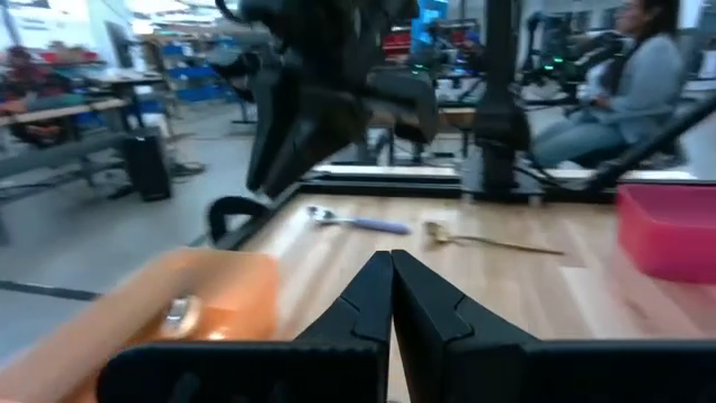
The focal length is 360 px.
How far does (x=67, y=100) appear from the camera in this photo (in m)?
3.144

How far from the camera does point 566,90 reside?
63.17 inches

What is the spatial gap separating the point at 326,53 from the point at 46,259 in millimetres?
2928

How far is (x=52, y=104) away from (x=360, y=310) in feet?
12.823

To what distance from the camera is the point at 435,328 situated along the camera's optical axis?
64 mm

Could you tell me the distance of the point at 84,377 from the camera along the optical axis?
11.21 inches

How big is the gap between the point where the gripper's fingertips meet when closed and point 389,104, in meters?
0.136

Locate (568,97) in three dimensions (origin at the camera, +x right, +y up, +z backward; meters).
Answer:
(0.928, 0.475, -1.601)

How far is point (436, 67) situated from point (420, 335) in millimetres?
1701

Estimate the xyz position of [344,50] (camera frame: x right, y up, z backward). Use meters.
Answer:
(-0.011, 0.101, -0.236)

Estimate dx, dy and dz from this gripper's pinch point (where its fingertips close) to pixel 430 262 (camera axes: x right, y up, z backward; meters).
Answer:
(0.076, -0.052, -0.340)

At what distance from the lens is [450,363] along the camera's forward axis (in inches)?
2.31

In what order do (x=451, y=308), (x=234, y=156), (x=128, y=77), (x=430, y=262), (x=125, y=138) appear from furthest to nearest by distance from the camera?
(x=234, y=156)
(x=128, y=77)
(x=125, y=138)
(x=430, y=262)
(x=451, y=308)

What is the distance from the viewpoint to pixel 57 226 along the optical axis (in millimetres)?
2812

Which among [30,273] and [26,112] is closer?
[30,273]

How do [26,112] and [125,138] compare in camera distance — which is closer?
[26,112]

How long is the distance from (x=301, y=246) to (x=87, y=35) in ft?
15.658

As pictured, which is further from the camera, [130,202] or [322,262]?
[130,202]

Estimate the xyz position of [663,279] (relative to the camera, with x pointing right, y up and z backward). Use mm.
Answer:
(330, -81, -390)

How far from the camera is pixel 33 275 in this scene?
84.05 inches

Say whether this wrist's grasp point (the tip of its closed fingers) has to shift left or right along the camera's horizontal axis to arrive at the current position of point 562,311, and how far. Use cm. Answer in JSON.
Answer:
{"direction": "right", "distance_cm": 18.8}

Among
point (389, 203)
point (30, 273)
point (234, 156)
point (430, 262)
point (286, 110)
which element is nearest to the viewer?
point (286, 110)

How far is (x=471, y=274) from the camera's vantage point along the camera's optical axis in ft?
1.382

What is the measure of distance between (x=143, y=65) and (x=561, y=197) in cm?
503.8

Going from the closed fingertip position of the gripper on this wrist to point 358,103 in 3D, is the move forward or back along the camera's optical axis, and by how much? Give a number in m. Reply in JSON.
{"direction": "forward", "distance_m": 0.126}

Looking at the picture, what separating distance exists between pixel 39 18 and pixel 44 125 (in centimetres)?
125.2

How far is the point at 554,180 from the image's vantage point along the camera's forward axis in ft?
2.017
